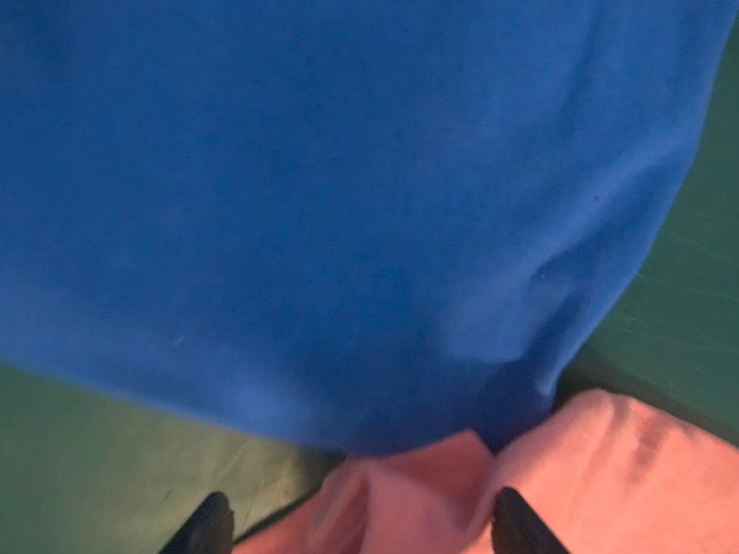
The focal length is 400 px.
To be level with the cloth at (x=678, y=519), the gripper must still advance 4 cm.
Before approaching the cloth at (x=678, y=519), the arm must first move 14 cm to the right and 8 cm down.
